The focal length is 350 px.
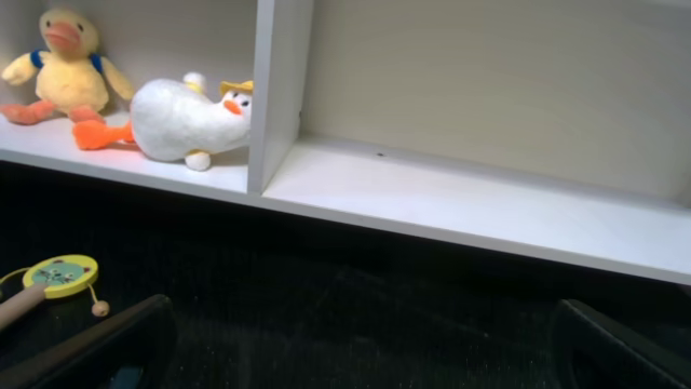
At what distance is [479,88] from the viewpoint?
45.4 cm

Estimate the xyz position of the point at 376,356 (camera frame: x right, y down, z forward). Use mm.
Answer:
(27, 130, 289)

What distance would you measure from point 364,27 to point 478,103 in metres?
0.177

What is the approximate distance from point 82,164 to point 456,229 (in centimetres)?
33.9

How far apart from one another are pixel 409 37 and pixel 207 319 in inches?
14.97

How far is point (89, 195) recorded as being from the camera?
42.7cm

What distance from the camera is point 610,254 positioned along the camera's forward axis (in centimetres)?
32.8

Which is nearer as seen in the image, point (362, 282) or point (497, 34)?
point (362, 282)

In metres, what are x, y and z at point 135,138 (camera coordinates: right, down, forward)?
(-0.196, -0.056, 0.331)

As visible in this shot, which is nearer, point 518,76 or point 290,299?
point 290,299

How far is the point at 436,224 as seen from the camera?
0.319m

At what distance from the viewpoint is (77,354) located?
0.206ft

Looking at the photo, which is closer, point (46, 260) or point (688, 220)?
point (46, 260)

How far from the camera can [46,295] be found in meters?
0.277

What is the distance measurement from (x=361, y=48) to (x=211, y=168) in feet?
0.778

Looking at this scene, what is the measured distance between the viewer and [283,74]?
1.027 ft

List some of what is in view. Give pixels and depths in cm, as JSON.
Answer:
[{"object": "white divider", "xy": [274, 97], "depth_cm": 29.5}]

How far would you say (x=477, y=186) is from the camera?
426 millimetres
